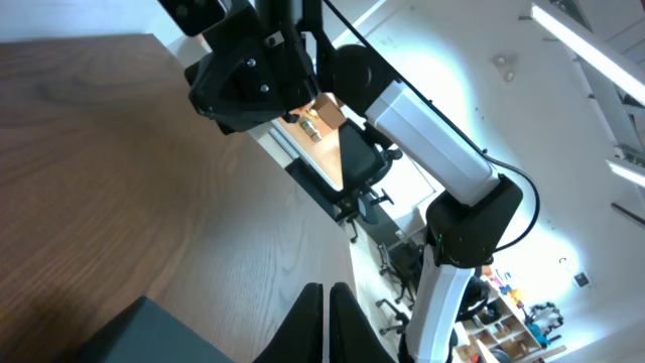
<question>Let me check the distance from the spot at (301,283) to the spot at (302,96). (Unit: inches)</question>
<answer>about 19.2 in</answer>
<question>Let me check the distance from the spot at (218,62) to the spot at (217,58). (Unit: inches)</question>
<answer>about 0.3 in</answer>
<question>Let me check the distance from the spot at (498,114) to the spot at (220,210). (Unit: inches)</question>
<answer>about 151.2 in</answer>
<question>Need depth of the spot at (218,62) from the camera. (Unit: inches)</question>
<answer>about 9.1 in</answer>
